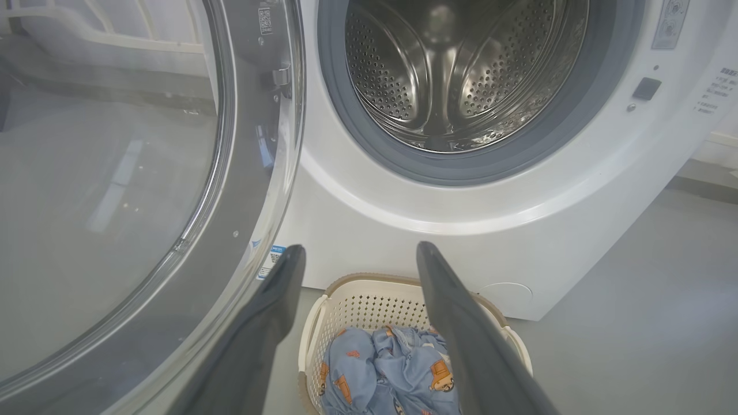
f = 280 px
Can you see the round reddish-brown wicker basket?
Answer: No.
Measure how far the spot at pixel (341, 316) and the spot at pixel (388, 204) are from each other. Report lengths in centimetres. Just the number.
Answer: 21.4
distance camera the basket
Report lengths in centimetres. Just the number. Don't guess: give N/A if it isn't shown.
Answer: 48.9
